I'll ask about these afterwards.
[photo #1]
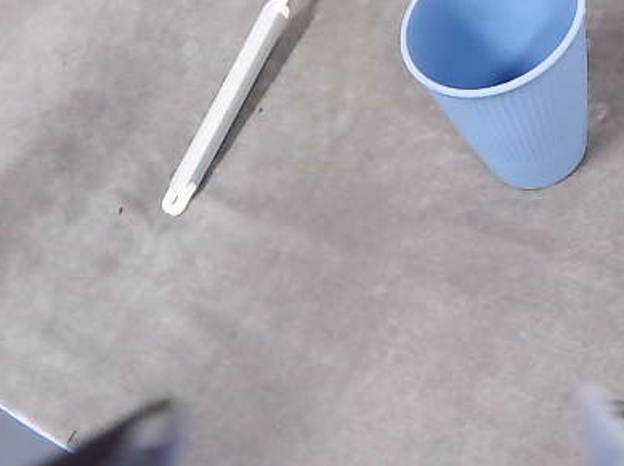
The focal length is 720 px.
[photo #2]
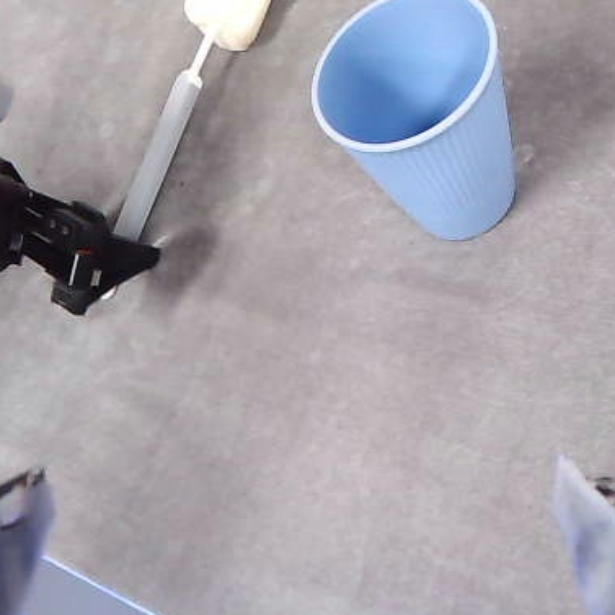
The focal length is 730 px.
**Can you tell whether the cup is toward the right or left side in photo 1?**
right

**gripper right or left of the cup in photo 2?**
left

